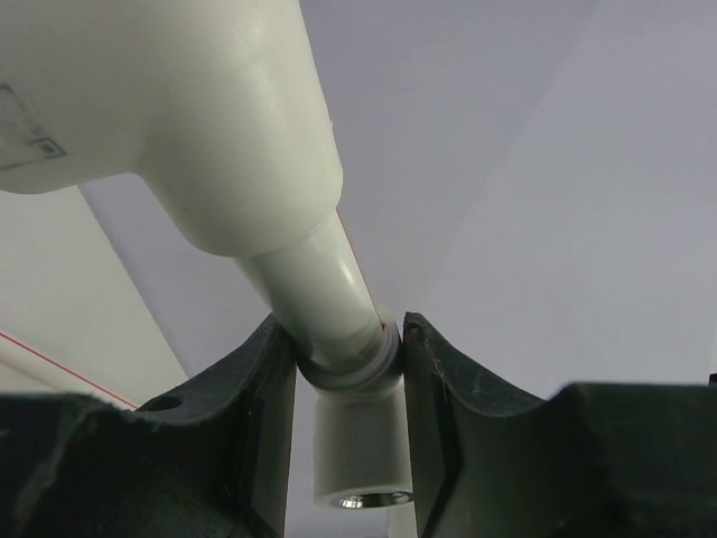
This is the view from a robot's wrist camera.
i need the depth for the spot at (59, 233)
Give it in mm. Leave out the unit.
547
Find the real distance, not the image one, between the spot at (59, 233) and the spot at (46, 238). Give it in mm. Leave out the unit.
26
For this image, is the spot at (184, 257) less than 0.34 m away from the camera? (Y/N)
N
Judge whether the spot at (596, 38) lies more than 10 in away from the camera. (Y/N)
Y
